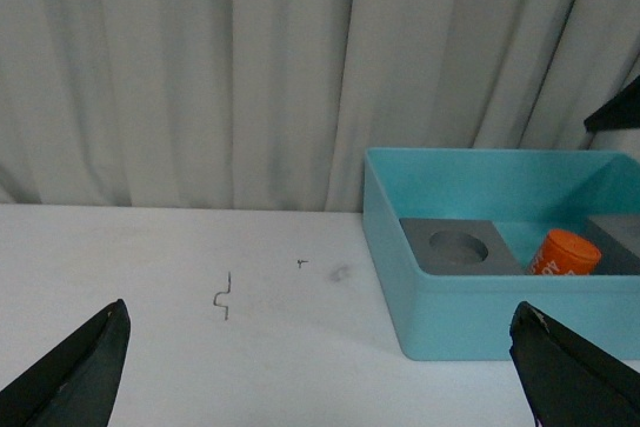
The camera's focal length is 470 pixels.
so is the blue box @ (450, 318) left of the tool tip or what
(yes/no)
No
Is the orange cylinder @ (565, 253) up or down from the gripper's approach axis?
Go down.
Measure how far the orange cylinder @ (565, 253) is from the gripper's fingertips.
Close to 40.2 centimeters.
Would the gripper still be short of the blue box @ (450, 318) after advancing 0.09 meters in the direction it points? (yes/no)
Yes
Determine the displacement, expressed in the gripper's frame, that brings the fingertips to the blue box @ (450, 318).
It's 13.9 centimeters right, 19.8 centimeters down and 20.7 centimeters forward.
